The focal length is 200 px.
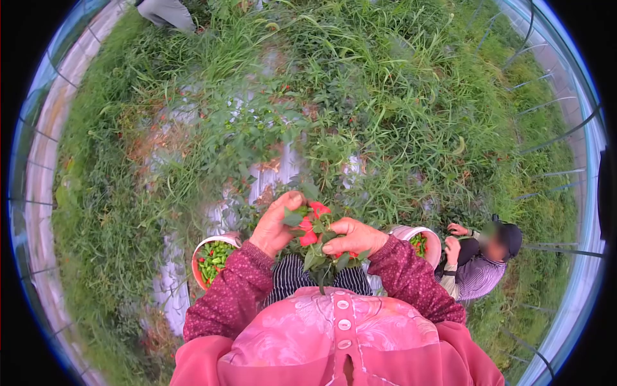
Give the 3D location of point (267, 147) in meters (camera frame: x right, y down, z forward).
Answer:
(-0.281, -0.308, 1.236)

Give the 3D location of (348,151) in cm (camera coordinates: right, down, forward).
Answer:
(16.3, -19.0, 85.7)

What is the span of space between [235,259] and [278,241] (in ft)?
0.288

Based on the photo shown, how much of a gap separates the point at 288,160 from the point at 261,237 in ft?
3.036

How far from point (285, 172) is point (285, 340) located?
1122 millimetres

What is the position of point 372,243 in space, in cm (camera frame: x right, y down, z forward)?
(10.1, 8.0, 31.0)

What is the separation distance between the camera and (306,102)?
119.6 centimetres

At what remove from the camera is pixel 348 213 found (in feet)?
3.274

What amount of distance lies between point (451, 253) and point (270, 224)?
982 mm

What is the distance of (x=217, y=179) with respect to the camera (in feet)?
3.619

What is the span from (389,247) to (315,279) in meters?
0.574

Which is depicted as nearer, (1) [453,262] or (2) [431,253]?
(1) [453,262]

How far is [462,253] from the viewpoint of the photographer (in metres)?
1.056

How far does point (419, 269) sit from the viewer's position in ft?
0.977

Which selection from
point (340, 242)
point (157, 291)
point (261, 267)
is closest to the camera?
point (340, 242)

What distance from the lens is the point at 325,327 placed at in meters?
0.191

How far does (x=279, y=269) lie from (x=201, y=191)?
775 millimetres

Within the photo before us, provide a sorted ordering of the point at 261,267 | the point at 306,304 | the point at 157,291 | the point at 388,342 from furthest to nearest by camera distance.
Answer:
1. the point at 157,291
2. the point at 261,267
3. the point at 306,304
4. the point at 388,342

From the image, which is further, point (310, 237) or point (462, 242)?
point (462, 242)

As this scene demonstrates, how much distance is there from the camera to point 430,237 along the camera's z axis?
1.012 m

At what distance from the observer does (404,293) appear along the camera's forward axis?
0.954 ft

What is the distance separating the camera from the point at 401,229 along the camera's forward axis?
1.059 m

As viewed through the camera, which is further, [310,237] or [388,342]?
[310,237]
